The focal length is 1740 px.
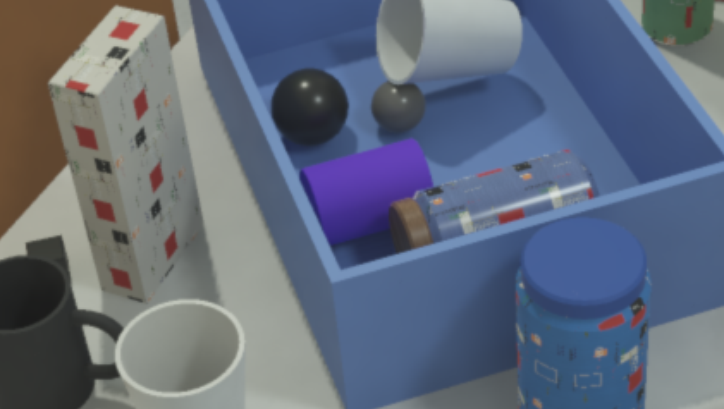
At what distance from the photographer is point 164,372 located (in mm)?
1055

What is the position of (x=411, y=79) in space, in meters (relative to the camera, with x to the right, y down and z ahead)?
(0.035, -0.088, 1.230)

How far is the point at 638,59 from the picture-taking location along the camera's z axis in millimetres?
1151

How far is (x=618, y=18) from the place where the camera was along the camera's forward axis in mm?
1167

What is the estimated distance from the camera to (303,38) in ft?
4.46

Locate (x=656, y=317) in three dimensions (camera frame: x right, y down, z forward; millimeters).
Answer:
(187, 72, 1115)

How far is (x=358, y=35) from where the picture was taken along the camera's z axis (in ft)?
4.47

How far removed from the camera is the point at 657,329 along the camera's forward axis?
111.9cm

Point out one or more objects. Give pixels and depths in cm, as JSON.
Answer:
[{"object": "jar", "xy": [582, 335], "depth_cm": 96.9}, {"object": "ball", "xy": [398, 107], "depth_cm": 124.6}]

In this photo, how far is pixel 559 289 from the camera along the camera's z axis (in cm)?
96.4

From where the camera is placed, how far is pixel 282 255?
118.1cm
